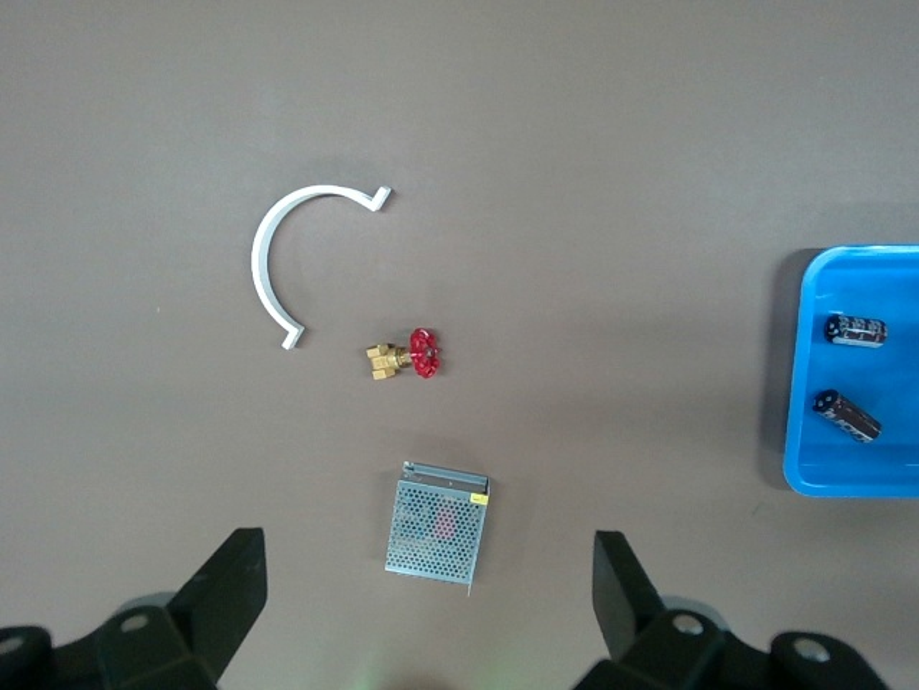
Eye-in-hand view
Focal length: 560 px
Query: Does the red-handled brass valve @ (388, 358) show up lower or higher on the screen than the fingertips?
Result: Higher.
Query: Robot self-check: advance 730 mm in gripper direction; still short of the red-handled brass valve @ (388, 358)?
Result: No.
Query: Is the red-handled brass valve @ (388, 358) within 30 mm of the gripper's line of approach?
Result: No.
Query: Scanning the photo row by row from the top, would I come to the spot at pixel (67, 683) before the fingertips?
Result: No.
